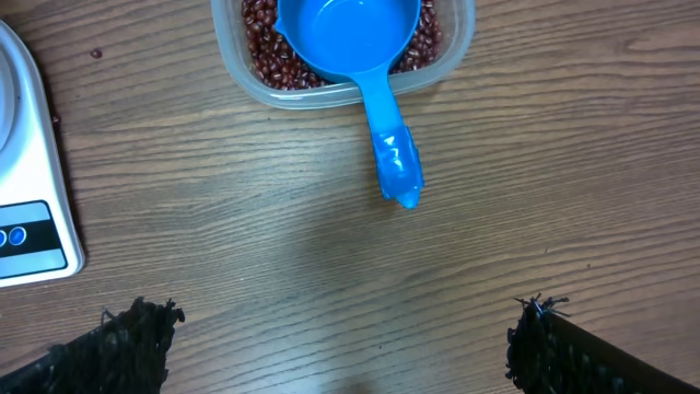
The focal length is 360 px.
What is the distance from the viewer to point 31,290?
0.285 m

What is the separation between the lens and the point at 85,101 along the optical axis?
27.7 cm

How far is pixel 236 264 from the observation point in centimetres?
29.4

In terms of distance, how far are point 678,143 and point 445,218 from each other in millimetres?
219

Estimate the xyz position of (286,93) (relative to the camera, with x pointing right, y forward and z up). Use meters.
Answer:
(-0.037, 0.216, 0.062)

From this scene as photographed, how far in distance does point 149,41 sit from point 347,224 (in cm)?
21.5

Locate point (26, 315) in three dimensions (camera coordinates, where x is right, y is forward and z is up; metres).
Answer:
(-0.261, 0.286, -0.098)

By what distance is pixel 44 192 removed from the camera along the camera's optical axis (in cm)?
26.0

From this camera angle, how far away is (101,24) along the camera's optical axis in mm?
274

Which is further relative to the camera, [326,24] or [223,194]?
[223,194]

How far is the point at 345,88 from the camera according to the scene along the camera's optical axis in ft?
0.719

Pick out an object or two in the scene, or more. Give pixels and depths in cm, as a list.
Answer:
- scoop [350, 38]: 25.4 cm

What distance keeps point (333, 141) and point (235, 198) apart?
0.303 ft

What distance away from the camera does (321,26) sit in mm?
256

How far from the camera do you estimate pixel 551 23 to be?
0.971 feet

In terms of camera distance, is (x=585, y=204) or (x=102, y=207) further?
(x=585, y=204)

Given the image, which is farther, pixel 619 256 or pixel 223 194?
pixel 619 256

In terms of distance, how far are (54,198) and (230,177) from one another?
127mm
